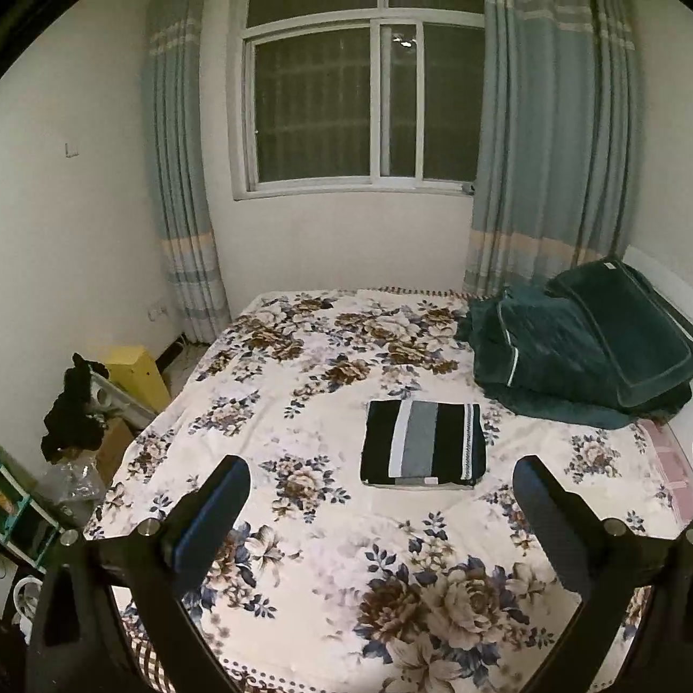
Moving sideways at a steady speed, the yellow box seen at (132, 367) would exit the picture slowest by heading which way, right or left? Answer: right
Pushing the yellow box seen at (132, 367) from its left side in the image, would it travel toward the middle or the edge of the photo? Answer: the middle
